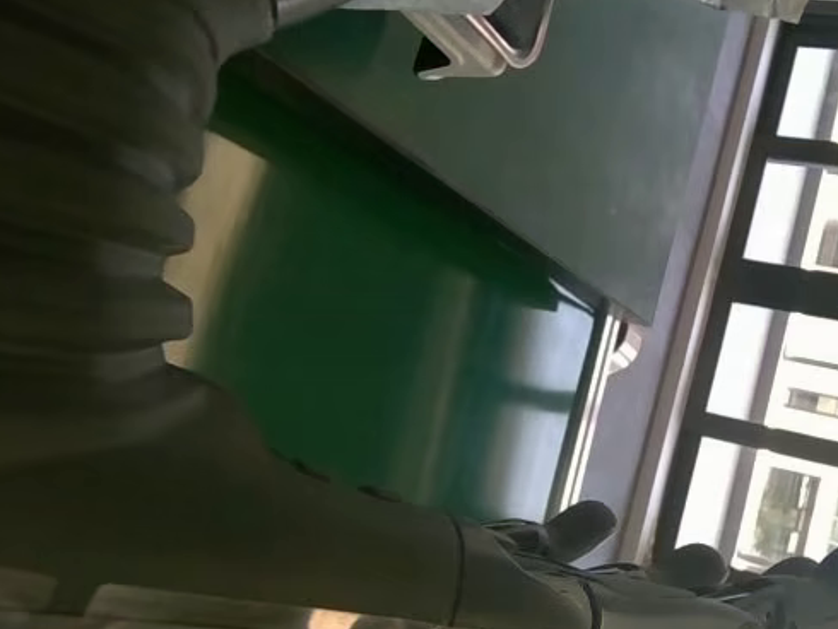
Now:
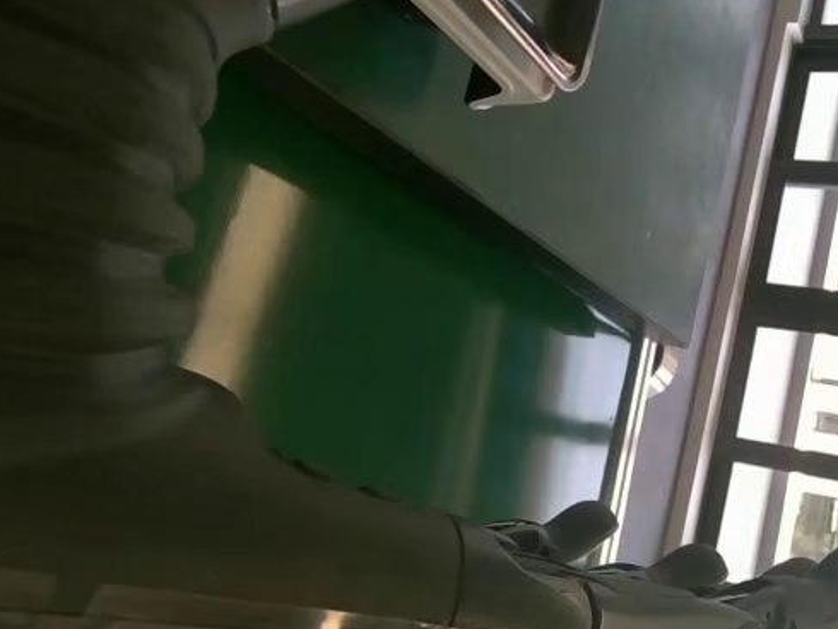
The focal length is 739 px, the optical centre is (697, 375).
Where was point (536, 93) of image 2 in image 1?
[487, 67]
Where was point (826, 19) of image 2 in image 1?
out of view
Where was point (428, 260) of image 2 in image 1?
[381, 231]
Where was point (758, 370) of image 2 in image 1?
[731, 344]
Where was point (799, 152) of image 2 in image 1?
[782, 129]
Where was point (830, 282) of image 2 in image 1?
[808, 261]
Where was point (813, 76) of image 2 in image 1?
[800, 50]
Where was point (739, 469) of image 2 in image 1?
[707, 443]
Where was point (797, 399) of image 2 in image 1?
[769, 375]
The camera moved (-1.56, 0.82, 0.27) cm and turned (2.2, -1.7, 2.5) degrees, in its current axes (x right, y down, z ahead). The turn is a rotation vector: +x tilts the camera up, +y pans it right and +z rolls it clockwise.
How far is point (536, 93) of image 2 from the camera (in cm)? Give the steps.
In image 1: (487, 67)
Lens distortion: small
Corrected for the turn = (487, 67) rotated by (-2.2, 1.7, -2.5) degrees = (501, 111)
Disparity in x = 501 − 536 = -35 px
Pixels from centre = 501 − 697 = -196 px
Depth = (focal length × move right − pixels from centre × move ahead) / disparity = (739 × (-1.56) − (-196) × 0.27) / (-35) = (-1152.84 − (-52.92)) / (-35) = -1099.92 / (-35) = 31.4 cm
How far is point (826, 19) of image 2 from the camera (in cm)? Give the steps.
In image 1: out of view, so can't triangulate
Estimated depth ≈ 272.2 cm
